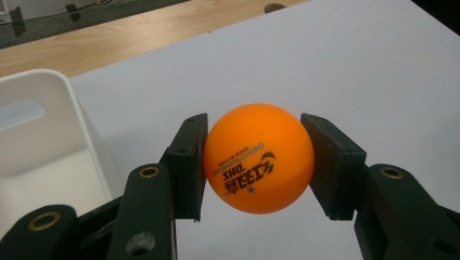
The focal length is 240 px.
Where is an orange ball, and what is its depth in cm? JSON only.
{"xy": [258, 157], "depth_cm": 7.9}
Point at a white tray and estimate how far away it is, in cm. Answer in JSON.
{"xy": [38, 146], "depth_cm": 20.5}
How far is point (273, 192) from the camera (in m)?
0.08
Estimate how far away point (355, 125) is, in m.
0.29
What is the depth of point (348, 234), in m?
0.23
